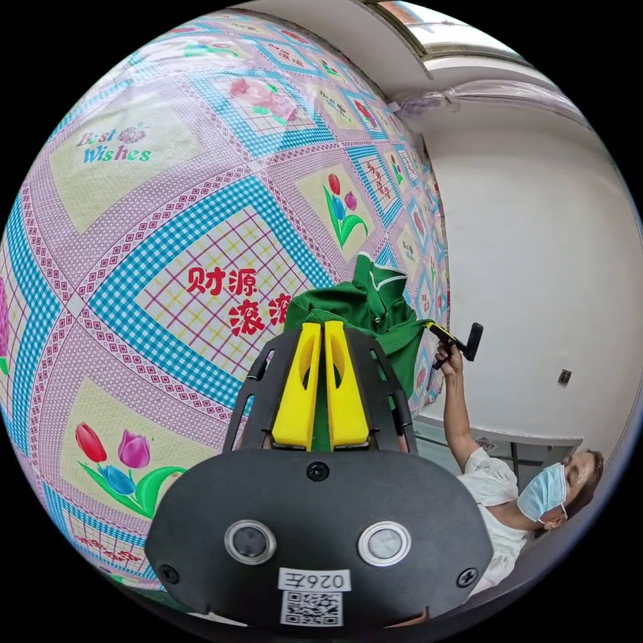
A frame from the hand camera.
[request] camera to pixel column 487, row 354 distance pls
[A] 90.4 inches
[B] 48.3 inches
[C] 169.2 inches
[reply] [B]
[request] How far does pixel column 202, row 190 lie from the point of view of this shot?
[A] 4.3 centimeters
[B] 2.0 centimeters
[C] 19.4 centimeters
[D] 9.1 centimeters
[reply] [C]
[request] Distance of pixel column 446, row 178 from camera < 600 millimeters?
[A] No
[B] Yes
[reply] [A]
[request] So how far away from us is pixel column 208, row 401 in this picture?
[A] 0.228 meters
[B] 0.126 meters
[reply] [A]
